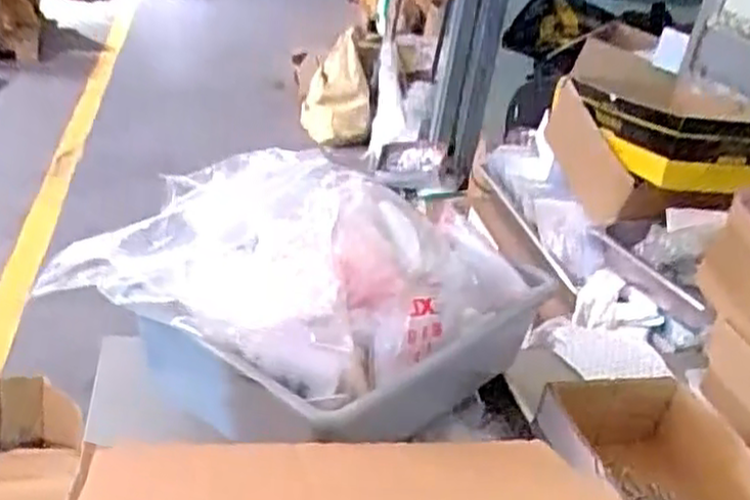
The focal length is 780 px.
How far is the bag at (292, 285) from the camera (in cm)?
77.4
